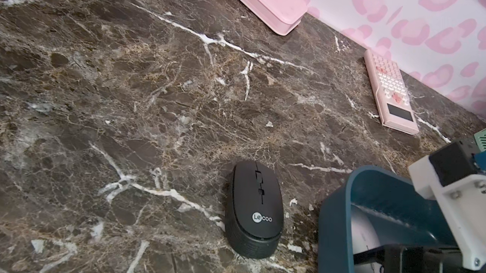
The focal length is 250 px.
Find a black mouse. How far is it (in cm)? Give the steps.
Pixel: (254, 209)
Edge pixels: (250, 257), (260, 163)
Span in the image = √((260 - 250)² + (257 - 163)²) = 95 px
Physical span ≈ 9.2 cm
Depth = focal length × physical span / span in the image = 250 × 9.2 / 95 = 24.2 cm
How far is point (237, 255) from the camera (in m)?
0.25
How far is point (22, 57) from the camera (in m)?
0.24
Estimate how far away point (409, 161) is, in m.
0.42
